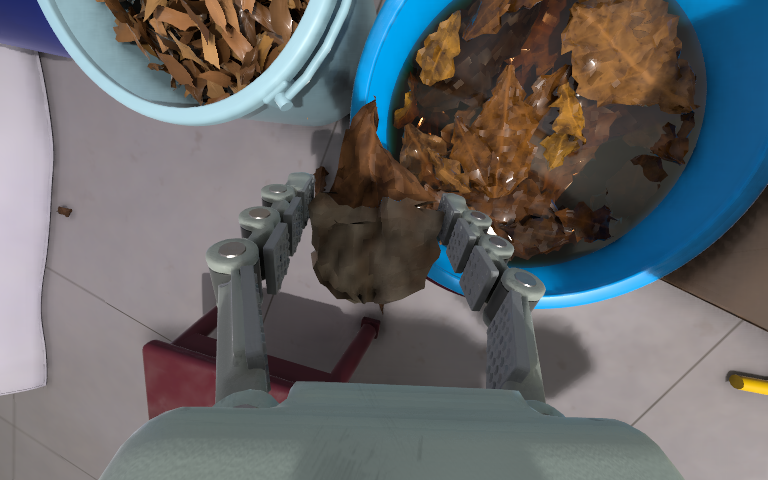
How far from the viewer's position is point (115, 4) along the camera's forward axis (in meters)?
0.216

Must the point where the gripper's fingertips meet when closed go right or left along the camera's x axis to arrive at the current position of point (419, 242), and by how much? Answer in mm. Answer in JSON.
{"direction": "right", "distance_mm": 23}

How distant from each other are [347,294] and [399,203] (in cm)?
6.9

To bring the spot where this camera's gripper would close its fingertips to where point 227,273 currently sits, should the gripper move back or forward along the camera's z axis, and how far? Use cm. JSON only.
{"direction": "back", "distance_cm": 6.7}

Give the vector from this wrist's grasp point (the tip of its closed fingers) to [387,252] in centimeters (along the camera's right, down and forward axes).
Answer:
(0.5, 2.2, 1.4)

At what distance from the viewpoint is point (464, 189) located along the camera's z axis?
273 mm

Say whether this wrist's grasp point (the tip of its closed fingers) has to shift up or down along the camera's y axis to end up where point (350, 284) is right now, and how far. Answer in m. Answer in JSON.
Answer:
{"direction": "down", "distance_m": 0.043}

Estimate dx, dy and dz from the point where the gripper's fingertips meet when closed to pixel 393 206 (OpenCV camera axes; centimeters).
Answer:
(0.8, -0.4, 0.3)

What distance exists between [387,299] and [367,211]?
57mm

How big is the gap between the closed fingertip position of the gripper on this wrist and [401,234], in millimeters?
17

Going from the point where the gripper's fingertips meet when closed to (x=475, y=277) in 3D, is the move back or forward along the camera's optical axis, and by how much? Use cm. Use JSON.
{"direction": "back", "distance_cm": 3.8}

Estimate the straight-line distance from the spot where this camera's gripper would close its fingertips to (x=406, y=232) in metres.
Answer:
0.019

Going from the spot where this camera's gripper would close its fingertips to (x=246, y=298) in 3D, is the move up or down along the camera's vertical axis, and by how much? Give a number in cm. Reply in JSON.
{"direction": "down", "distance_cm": 3.0}

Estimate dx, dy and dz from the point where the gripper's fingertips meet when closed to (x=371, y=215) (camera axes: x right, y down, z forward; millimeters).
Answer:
(-4, 0, 13)

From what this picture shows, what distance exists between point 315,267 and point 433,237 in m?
0.070

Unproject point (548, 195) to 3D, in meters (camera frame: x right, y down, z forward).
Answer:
(0.159, -0.043, 0.263)

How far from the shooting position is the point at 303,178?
141mm

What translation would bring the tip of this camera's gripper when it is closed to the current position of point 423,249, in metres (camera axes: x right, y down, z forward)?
(0.025, 0.020, 0.004)

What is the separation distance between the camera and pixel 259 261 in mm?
92

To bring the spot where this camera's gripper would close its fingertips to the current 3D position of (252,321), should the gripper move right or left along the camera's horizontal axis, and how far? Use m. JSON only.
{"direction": "left", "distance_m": 0.029}
